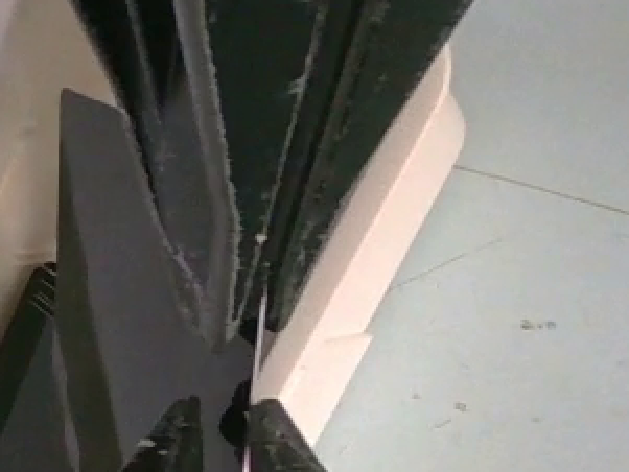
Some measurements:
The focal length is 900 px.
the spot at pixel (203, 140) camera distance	11.0cm
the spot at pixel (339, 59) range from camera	11.1cm
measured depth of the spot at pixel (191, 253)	13.2cm
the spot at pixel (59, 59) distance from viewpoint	20.3cm
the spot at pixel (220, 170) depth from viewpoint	11.3cm
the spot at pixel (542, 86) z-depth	21.1cm
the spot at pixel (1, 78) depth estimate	19.1cm
